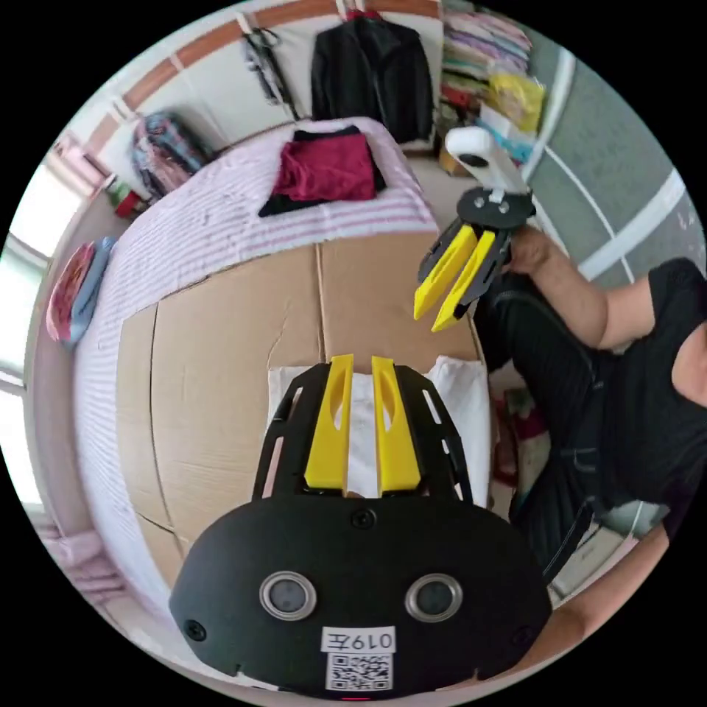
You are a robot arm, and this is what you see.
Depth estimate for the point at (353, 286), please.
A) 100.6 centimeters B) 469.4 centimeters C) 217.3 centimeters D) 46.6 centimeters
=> D)
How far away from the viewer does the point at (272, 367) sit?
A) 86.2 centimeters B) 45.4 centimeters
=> B)
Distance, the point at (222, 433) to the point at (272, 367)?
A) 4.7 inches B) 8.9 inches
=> B)
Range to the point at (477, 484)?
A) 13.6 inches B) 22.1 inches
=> A)
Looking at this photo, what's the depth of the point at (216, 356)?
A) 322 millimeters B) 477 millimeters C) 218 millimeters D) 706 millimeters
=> B)
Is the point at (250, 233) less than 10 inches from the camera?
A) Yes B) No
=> B)
